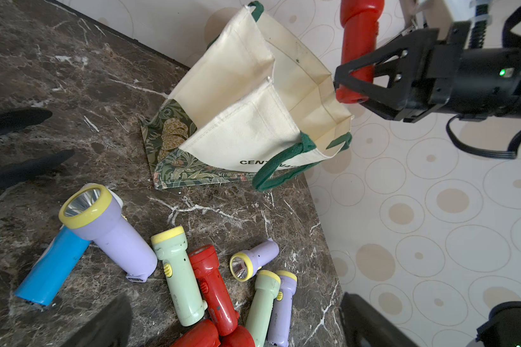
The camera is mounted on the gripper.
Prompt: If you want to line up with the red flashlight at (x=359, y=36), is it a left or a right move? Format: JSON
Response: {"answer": "right"}

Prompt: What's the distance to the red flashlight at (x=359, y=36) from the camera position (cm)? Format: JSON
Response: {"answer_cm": 24.1}

